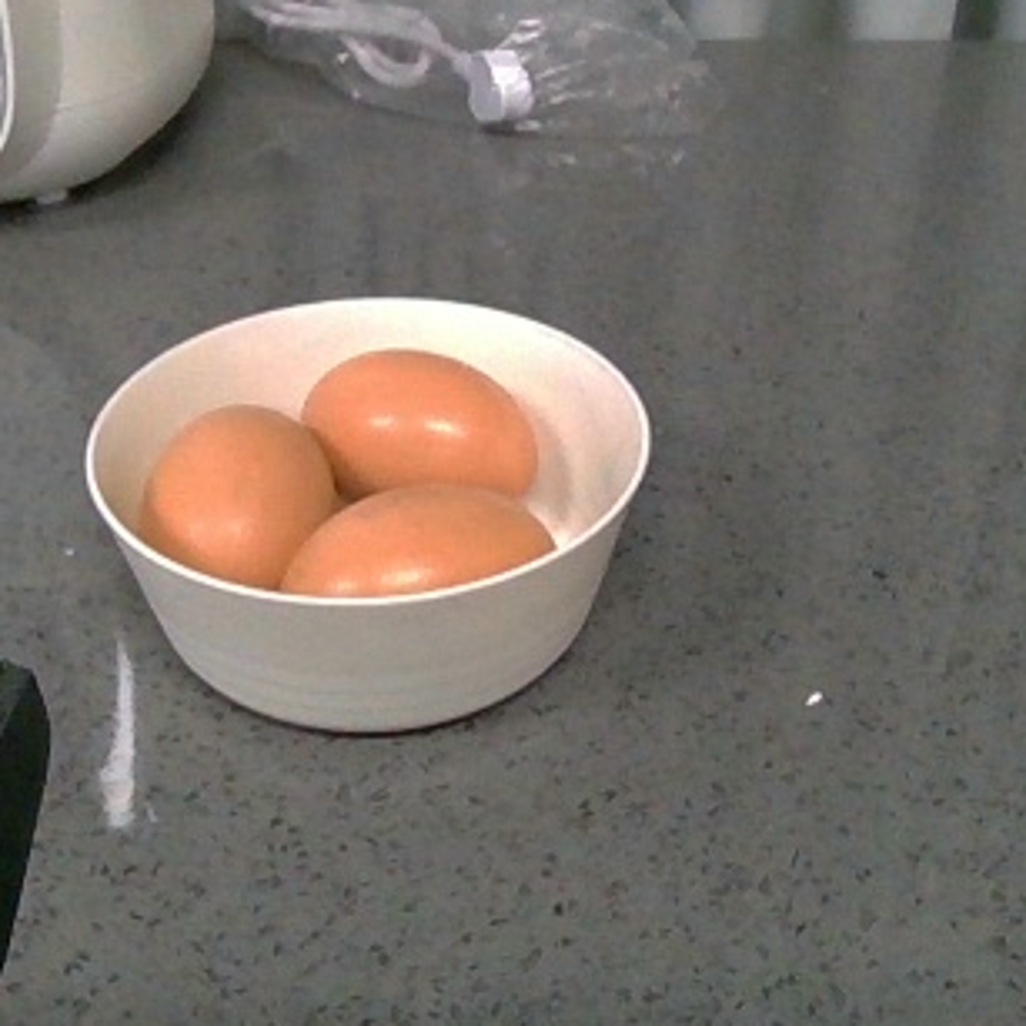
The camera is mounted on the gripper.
Q1. Sanity check: how long is the egg @ (419, 536) really? Reply in plain English.
A1. Along its longest axis, the egg @ (419, 536) measures 4.9 centimeters.

Q2. Please report the distance between the lens and the egg @ (419, 536). Reply in plain English.
A2. The camera sees the egg @ (419, 536) at a depth of 25.5 centimeters.

Q3. Estimate the camera's range to the white bowl @ (379, 666). Reply in plain English.
A3. The white bowl @ (379, 666) is at a depth of 24.8 centimeters.

